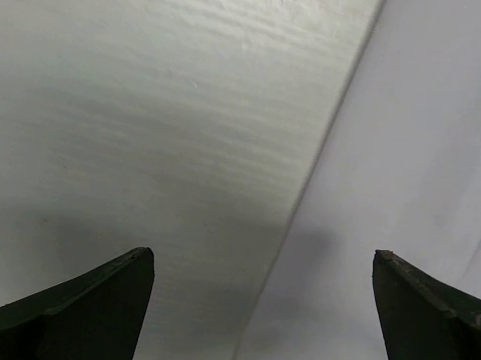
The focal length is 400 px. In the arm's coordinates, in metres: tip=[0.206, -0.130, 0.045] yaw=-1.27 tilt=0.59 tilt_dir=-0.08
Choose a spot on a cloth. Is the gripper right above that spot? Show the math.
Cloth: at (459, 165)
Spot straight below the gripper: (245, 225)
Offset right in the image ≈ 0.106 m
Offset up in the image ≈ 0.024 m
Image right, in the arm's axes = (cos(yaw), sin(yaw)) = (cos(-1.27), sin(-1.27)) = (0.296, -0.955)
Image up, in the arm's axes = (-sin(yaw), cos(yaw)) = (0.955, 0.296)
Move = offset right × image right + offset up × image up = 0.106 × (0.296, -0.955) + 0.024 × (0.955, 0.296) = (0.054, -0.094) m
Target = tip + move = (0.206, -0.130) + (0.054, -0.094) = (0.260, -0.224) m
Distance to move = √(0.054² + (-0.094)²) = 0.108 m
Lined up (within 0.02 m)? 0.108 ≥ 0.02, so no
